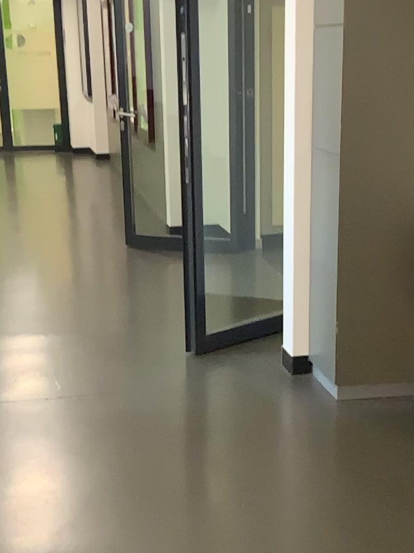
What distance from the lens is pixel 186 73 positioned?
4.52 meters

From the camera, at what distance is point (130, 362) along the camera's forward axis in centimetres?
463

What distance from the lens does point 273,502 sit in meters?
3.17

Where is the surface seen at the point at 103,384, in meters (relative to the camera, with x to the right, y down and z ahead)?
(-0.48, 0.50, 4.32)

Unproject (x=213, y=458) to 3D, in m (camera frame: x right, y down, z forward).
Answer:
(0.02, 0.70, 3.53)

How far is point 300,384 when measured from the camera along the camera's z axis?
14.2ft

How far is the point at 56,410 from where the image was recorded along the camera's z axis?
4009 mm

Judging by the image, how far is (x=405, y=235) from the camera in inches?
156

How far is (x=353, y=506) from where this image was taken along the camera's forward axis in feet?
10.3

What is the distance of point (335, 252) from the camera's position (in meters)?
4.02

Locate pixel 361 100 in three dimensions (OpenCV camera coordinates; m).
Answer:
(0.63, -0.72, 3.82)

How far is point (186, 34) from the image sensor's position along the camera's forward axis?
4.45 m
